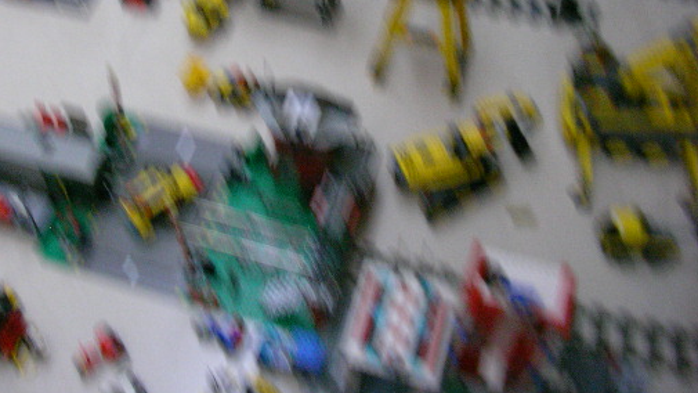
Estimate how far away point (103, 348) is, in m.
1.19
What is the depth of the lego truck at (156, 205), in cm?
132.3
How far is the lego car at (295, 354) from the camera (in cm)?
118.5
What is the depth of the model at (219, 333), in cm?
120.9
